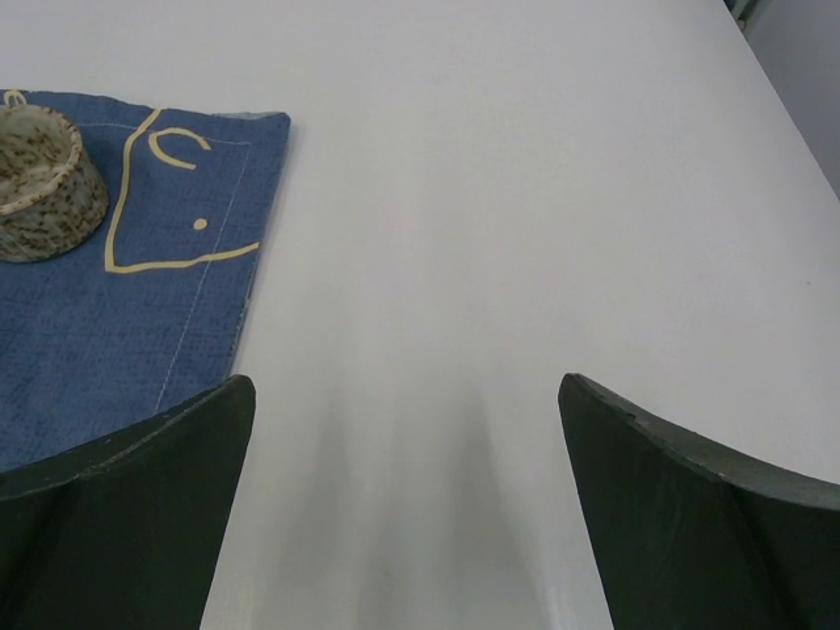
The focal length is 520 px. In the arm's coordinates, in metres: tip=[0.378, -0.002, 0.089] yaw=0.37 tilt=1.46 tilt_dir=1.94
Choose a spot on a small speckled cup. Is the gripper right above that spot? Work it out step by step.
Small speckled cup: at (54, 196)
Where the gripper would land: (403, 464)
Error right in the image ≈ -0.157 m
Error up in the image ≈ 0.105 m
Image right, in the arm's axes = (cos(yaw), sin(yaw)) = (cos(0.37), sin(0.37)) = (0.932, 0.362)
Image up, in the arm's axes = (-sin(yaw), cos(yaw)) = (-0.362, 0.932)
Move = error right × image right + error up × image up = -0.157 × (0.932, 0.362) + 0.105 × (-0.362, 0.932) = (-0.184, 0.041) m
Goal = tip + move = (0.378, -0.002) + (-0.184, 0.041) = (0.194, 0.039) m
Length of the move = √((-0.184)² + 0.041²) = 0.189 m
Lined up (within 0.02 m)? 0.189 ≥ 0.02, so no
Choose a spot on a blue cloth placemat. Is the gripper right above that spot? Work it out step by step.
Blue cloth placemat: at (121, 327)
Where the gripper would land: (403, 464)
Error right in the image ≈ -0.128 m
Error up in the image ≈ 0.058 m
Image right, in the arm's axes = (cos(yaw), sin(yaw)) = (cos(0.37), sin(0.37)) = (0.932, 0.362)
Image up, in the arm's axes = (-sin(yaw), cos(yaw)) = (-0.362, 0.932)
Move = error right × image right + error up × image up = -0.128 × (0.932, 0.362) + 0.058 × (-0.362, 0.932) = (-0.140, 0.008) m
Goal = tip + move = (0.378, -0.002) + (-0.140, 0.008) = (0.238, 0.006) m
Length of the move = √((-0.140)² + 0.008²) = 0.140 m
Lined up (within 0.02 m)? 0.140 ≥ 0.02, so no
